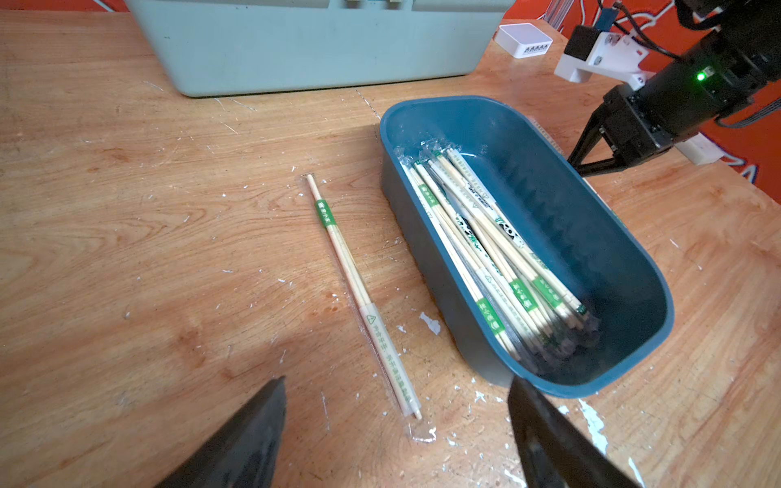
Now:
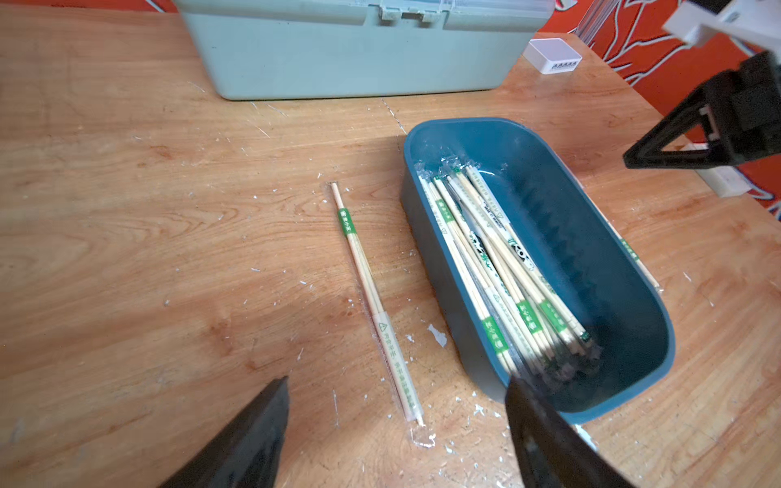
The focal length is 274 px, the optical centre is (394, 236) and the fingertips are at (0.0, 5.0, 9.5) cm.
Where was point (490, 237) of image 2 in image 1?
[477, 218]
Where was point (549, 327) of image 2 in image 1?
[544, 303]
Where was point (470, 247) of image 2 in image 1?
[457, 229]
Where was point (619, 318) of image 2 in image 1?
[614, 288]
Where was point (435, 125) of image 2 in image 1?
[410, 105]
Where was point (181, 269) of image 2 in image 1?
[142, 277]
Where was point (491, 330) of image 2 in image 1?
[485, 312]
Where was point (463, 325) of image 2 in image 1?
[457, 309]
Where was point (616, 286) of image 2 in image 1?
[608, 257]
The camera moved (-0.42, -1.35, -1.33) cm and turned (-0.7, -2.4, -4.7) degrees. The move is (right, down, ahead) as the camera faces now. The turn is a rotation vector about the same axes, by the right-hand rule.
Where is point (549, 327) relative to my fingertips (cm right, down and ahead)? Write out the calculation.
Same point in image 1: (544, 303)
Lens distortion: small, but non-square pixels can throw off triangulation
Estimated depth ≈ 24.4 cm
Right of the camera ≈ 13.9 cm
Down from the camera ≈ 7.6 cm
Offset = (right, down, depth) - fingertips = (13.9, 7.6, 24.4) - (0.0, 5.0, 9.5) = (13.9, 2.6, 14.9) cm
Is that point where the fingertips would close? no
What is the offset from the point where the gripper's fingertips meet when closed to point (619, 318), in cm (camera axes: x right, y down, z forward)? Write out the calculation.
Same point in image 1: (614, 288)
Lens distortion: small, but non-square pixels can throw off triangulation
Estimated depth ≈ 24.0 cm
Right of the camera ≈ 19.8 cm
Down from the camera ≈ 6.8 cm
Offset = (right, down, depth) - fingertips = (19.8, 6.8, 24.0) - (0.0, 5.0, 9.5) = (19.8, 1.8, 14.5) cm
Is that point where the fingertips would close? no
